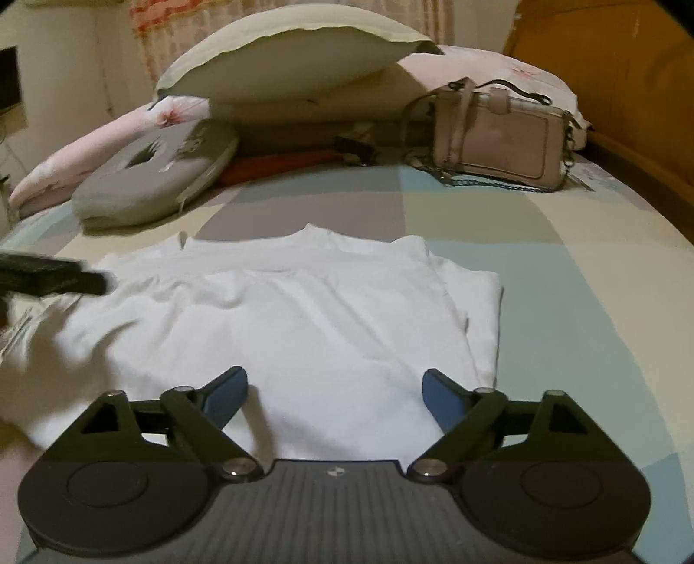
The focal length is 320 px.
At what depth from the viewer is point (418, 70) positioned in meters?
0.475

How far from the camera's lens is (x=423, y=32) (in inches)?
58.80

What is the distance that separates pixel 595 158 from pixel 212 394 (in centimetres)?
82.5

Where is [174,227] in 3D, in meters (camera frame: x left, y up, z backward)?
(0.221, 0.098, -0.397)

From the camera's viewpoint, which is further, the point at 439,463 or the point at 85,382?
the point at 85,382

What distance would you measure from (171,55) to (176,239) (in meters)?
2.452

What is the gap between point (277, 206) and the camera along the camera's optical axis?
1.278 ft

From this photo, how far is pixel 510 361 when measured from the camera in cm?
17.7

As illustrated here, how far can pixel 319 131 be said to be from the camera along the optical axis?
560mm

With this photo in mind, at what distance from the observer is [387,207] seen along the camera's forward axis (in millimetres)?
357

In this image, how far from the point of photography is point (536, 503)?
40mm

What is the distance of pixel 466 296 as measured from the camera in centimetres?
21.3

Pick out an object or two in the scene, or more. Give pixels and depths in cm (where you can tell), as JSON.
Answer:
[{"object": "pink handbag", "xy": [499, 143], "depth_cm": 38.5}, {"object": "striped curtain", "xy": [173, 17]}]

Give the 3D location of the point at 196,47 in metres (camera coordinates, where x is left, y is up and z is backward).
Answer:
(0.219, 0.397, -0.360)

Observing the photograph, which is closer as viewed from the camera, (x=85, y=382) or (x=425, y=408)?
(x=425, y=408)

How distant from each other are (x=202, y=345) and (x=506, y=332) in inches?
8.02

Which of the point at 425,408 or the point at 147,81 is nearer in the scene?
the point at 425,408

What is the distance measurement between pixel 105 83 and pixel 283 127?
2.382 meters
